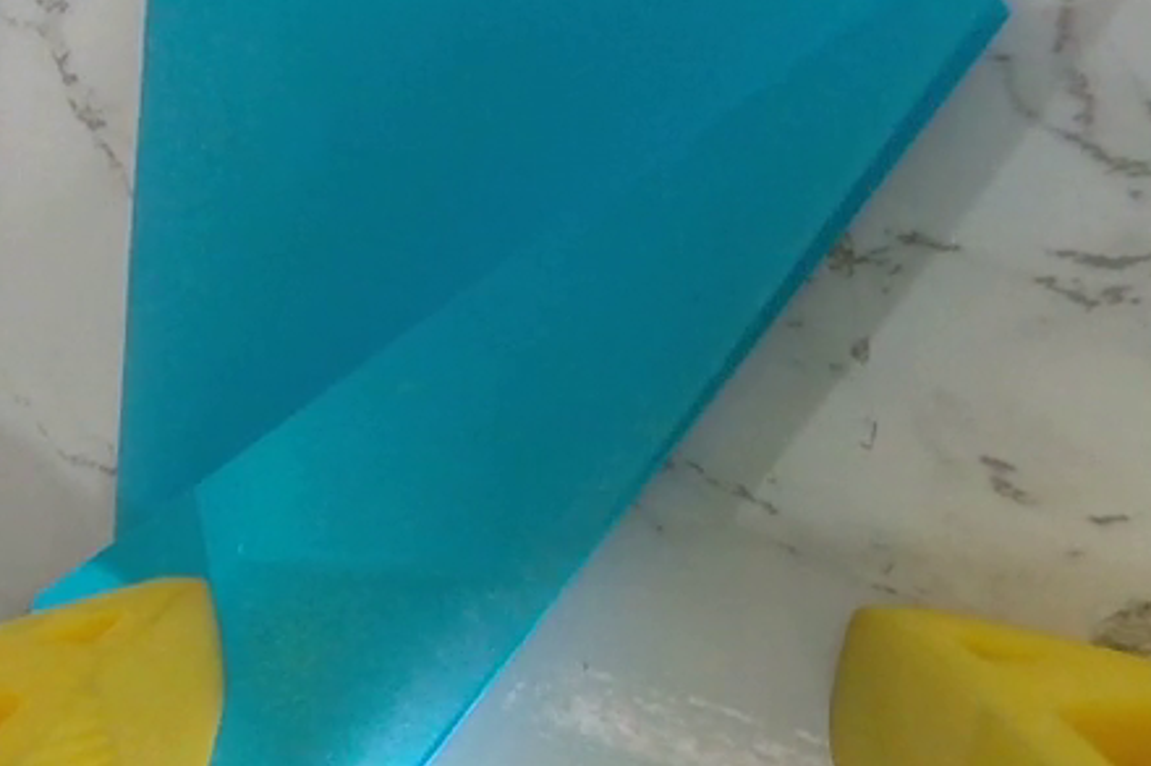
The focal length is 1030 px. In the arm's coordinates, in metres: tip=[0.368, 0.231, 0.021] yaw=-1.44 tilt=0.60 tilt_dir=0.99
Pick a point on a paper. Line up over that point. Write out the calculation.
Paper: pixel (485, 286)
Spot straight below the gripper: (595, 595)
Error right in the image ~ -0.009 m
Error up in the image ~ 0.030 m
Image right, in the arm's axes = (cos(yaw), sin(yaw)) = (cos(-1.44), sin(-1.44)) = (0.130, -0.991)
Image up, in the arm's axes = (-sin(yaw), cos(yaw)) = (0.991, 0.130)
Move = error right * image right + error up * image up = -0.009 * (0.130, -0.991) + 0.030 * (0.991, 0.130) = (0.029, 0.013) m
Goal = tip + move = (0.368, 0.231) + (0.029, 0.013) = (0.397, 0.244) m
Distance to move = sqrt(0.029**2 + 0.013**2) = 0.032 m
Already lined up (within 0.02 m)? 0.032 >= 0.02, so no
